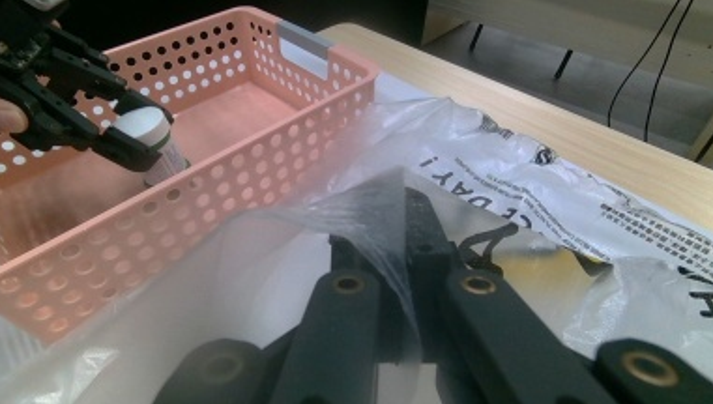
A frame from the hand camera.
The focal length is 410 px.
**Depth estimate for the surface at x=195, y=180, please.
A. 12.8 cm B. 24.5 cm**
B. 24.5 cm

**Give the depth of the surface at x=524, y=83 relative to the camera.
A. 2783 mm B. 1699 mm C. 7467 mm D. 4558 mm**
B. 1699 mm

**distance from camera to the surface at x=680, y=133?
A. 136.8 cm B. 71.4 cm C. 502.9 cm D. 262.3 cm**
A. 136.8 cm

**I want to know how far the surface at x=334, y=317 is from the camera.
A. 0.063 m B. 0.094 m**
A. 0.063 m

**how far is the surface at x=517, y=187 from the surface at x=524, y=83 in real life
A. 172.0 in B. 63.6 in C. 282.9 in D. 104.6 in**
B. 63.6 in

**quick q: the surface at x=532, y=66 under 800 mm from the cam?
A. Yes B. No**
B. No

